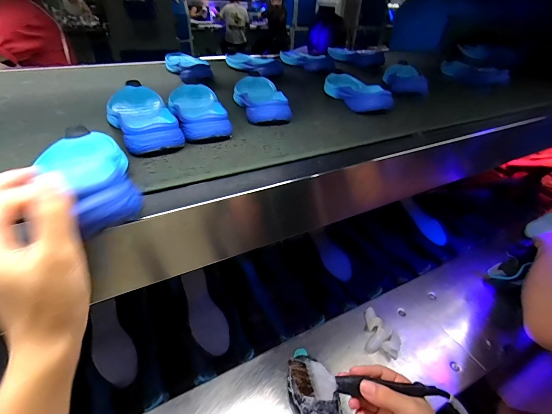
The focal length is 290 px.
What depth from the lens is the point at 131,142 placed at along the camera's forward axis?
0.396 metres

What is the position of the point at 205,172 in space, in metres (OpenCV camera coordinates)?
(-0.091, -0.045, 0.376)

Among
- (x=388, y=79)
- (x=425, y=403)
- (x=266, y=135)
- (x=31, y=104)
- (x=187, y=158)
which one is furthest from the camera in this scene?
(x=388, y=79)

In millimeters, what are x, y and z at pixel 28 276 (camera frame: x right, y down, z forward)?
(-145, 40, 171)

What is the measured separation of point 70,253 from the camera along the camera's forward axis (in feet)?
0.612

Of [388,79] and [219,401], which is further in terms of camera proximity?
[388,79]

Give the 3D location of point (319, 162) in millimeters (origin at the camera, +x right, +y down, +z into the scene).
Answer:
(60, -63, 405)

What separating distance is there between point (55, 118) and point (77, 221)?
44.0cm

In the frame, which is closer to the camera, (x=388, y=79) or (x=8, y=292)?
(x=8, y=292)

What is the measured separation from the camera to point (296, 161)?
1.337 feet

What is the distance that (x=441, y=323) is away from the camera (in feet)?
2.273

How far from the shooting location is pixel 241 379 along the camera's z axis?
56.7cm

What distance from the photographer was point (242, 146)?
1.469 feet

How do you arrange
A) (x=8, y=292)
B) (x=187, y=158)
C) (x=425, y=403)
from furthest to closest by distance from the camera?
1. (x=187, y=158)
2. (x=425, y=403)
3. (x=8, y=292)

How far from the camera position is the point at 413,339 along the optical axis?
25.85 inches

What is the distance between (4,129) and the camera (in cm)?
46.7

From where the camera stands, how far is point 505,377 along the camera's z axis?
67.3 cm

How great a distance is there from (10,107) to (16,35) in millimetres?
610

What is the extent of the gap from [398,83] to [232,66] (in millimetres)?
476

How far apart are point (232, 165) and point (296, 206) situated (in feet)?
1.541

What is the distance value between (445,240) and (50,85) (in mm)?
1232

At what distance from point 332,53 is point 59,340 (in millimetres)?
1188

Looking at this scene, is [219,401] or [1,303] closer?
[1,303]
